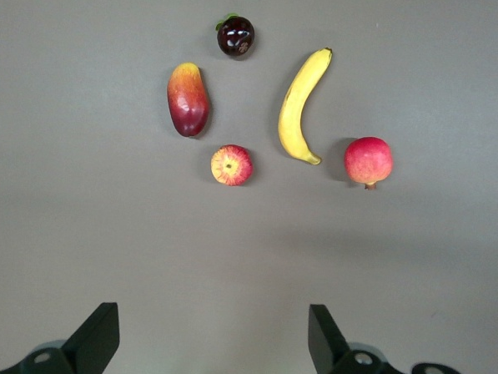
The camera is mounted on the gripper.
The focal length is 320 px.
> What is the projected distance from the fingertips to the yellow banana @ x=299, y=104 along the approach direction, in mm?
386
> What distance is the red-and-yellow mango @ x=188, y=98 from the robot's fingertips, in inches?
17.0
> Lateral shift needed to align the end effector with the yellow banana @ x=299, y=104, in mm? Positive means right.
119
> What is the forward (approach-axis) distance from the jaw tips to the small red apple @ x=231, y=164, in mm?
379
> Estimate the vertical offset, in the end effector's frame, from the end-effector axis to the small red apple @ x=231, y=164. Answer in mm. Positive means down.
-86
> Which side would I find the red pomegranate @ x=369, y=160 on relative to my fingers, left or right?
right
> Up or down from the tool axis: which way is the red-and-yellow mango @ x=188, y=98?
up
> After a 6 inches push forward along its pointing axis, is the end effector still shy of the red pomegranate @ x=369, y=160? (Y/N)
Y
